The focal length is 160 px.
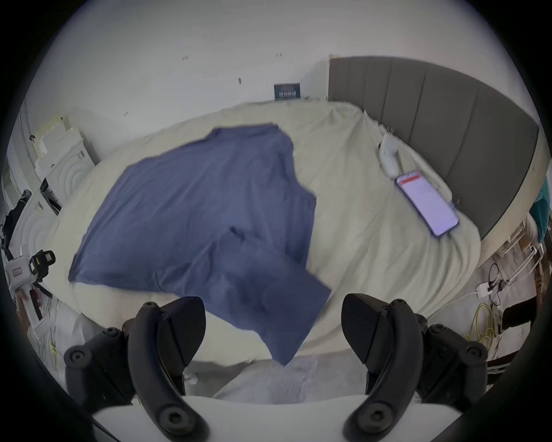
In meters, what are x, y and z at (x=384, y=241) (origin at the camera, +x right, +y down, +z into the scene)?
(0.163, 0.030, 0.210)

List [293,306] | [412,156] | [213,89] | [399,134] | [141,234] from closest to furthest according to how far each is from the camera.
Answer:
[293,306], [141,234], [412,156], [399,134], [213,89]

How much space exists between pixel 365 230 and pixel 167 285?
31.3cm

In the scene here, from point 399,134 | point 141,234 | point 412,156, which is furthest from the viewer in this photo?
point 399,134

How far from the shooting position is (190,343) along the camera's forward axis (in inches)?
2.64

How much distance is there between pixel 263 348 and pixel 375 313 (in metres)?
0.156

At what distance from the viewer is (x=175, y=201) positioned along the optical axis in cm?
31.6

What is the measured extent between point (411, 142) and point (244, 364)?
601 mm

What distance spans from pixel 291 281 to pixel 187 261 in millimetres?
162

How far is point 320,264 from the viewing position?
209 mm

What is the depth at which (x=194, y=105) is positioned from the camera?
877 mm

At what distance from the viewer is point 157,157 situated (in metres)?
0.473

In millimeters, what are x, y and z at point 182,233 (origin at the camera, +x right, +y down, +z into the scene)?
(-164, 21, 257)

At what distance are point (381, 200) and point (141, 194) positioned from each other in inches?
22.86

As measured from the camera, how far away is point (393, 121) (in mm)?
366

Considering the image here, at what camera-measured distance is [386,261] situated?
0.192 meters

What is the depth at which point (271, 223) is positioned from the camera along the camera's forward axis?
253mm

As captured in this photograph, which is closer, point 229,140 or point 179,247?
point 179,247

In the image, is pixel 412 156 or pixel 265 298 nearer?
pixel 265 298

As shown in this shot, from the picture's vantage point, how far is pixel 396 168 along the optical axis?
29.5cm

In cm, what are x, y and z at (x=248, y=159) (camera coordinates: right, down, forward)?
(-6.8, -15.0, 37.6)

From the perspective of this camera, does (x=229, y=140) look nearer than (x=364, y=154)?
No

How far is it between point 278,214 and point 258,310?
148 millimetres
